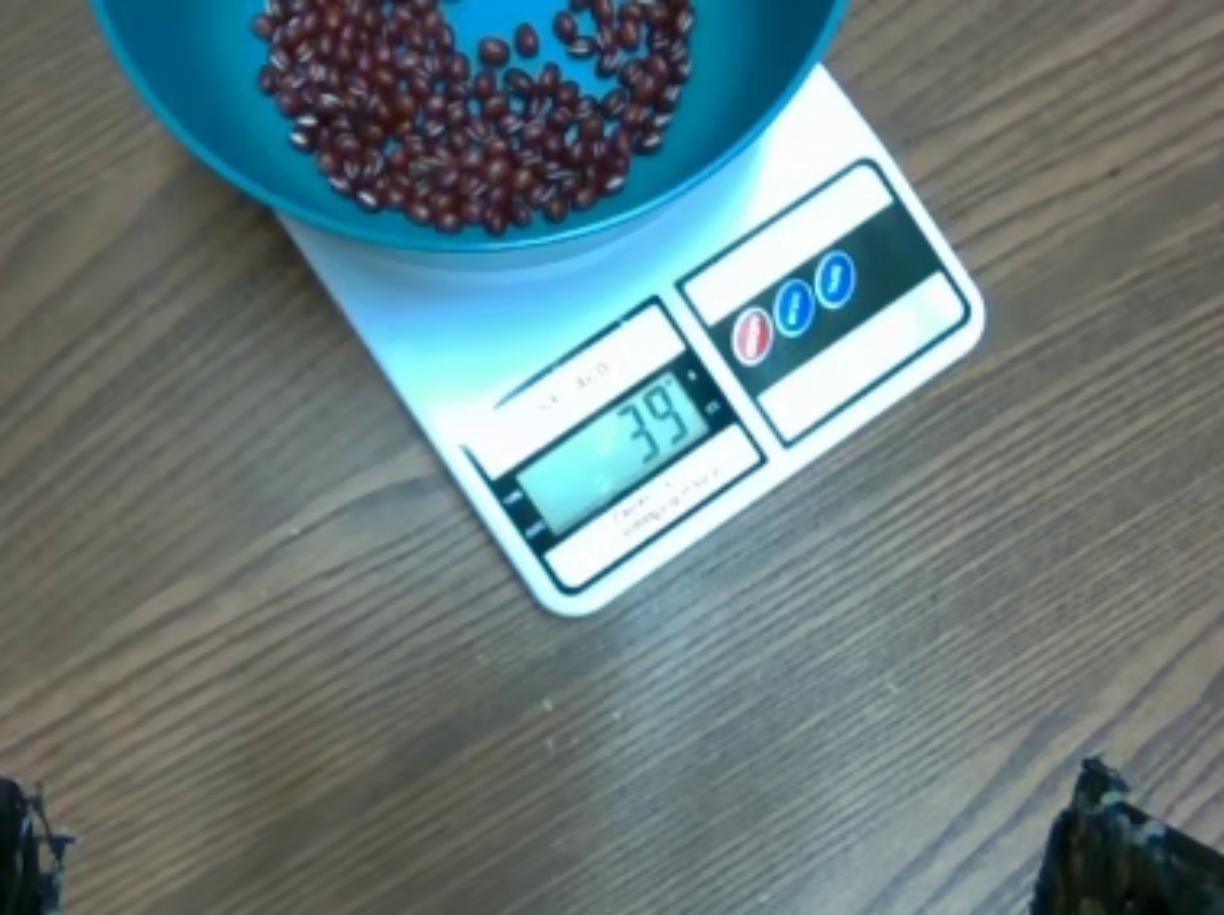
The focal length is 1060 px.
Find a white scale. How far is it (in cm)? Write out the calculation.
Position in the image: (634, 368)
Opposite edges: (424, 427), (869, 129)
Apparent size = sqrt((869 - 424)^2 + (427 - 129)^2) = 536 px
True size ≈ 15.1 cm
Distance = focal length * true size / apparent size = 1060 * 15.1 / 536 = 29.9 cm
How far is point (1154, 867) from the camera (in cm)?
8.1
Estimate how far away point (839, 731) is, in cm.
29.8
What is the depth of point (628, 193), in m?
0.27
